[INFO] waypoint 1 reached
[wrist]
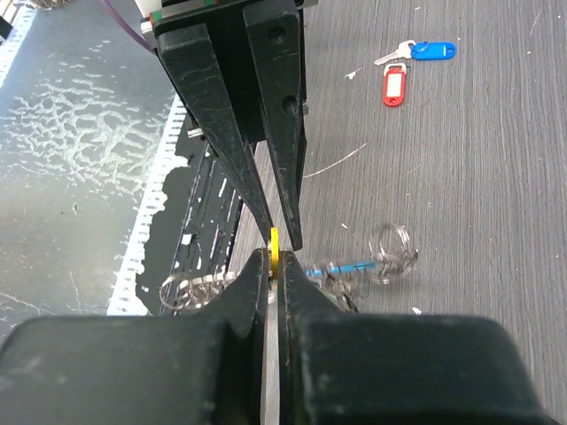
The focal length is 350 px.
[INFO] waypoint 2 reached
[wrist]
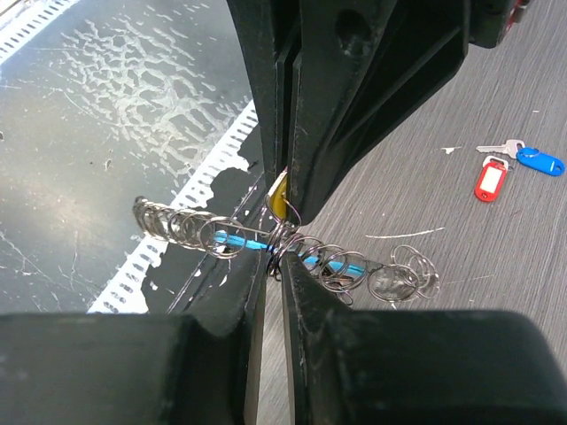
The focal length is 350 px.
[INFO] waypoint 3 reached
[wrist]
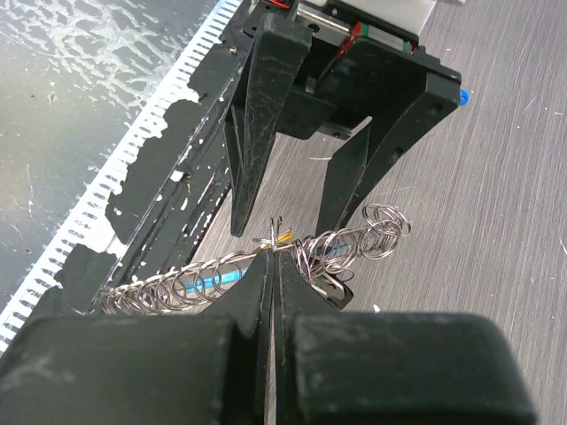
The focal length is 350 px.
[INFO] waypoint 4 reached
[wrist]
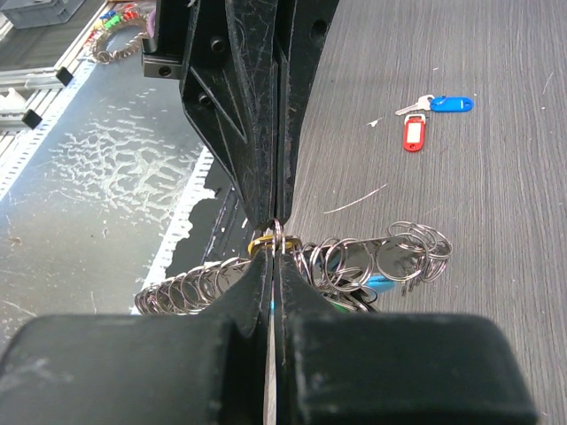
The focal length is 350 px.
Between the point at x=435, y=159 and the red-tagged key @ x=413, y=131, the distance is 45 mm.
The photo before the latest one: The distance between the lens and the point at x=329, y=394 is 30 mm.
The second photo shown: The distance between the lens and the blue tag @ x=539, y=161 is 371 mm.
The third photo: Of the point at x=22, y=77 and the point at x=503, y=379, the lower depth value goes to the point at x=503, y=379.
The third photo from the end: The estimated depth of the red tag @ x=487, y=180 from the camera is 364 mm.
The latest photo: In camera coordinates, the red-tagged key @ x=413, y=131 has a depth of 420 mm.
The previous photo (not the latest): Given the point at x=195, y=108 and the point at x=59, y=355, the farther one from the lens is the point at x=195, y=108.
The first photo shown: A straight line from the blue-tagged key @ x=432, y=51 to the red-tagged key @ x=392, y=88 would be 67 mm long.
